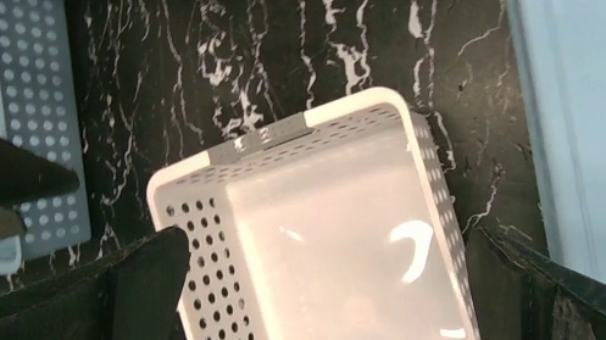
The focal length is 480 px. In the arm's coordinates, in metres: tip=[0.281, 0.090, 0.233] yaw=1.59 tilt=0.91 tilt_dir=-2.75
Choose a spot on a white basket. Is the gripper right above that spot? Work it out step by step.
White basket: at (331, 327)
Going straight down, the gripper lands at: (432, 200)
Offset right in the picture ≈ -0.105 m
Offset up in the picture ≈ -0.117 m
Picture right, in the arm's axes = (cos(yaw), sin(yaw)) = (cos(1.59), sin(1.59)) = (-0.019, 1.000)
Picture up, in the arm's axes = (-sin(yaw), cos(yaw)) = (-1.000, -0.019)
Move = offset right · picture right + offset up · picture up = -0.105 · (-0.019, 1.000) + (-0.117) · (-1.000, -0.019) = (0.119, -0.103) m
New position = tip + move = (0.281, 0.090) + (0.119, -0.103) = (0.400, -0.013) m
Length of the move = √(0.119² + (-0.103)²) = 0.157 m
Lined up (within 0.02 m)? 0.157 ≥ 0.02, so no
